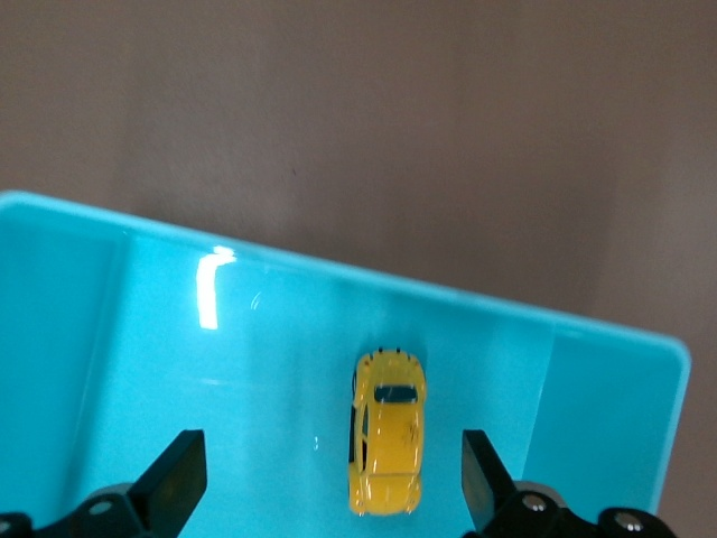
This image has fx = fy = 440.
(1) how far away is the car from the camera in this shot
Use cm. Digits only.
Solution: 24.4
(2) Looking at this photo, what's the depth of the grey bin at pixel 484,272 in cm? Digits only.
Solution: Grey bin not found.
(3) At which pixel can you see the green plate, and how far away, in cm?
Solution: Green plate not found.
